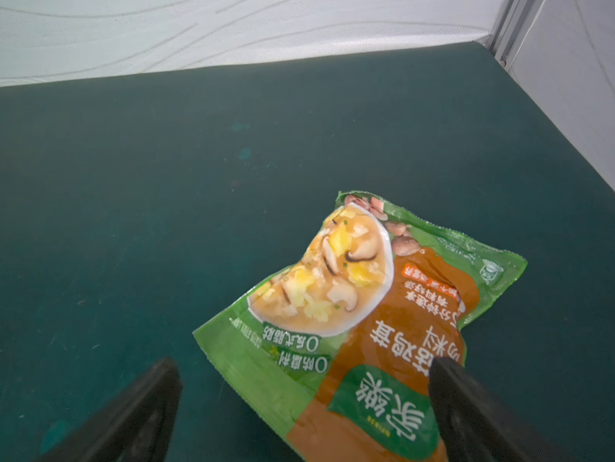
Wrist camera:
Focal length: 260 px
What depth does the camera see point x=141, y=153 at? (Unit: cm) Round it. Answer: 27
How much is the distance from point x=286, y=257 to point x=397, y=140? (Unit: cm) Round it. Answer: 16
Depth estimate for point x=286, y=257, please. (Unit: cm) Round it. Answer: 20
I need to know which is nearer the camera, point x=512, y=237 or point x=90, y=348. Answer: point x=90, y=348
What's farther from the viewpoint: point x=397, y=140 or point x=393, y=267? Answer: point x=397, y=140
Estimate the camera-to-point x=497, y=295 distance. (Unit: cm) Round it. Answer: 17
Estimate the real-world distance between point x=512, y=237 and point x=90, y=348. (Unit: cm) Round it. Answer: 30
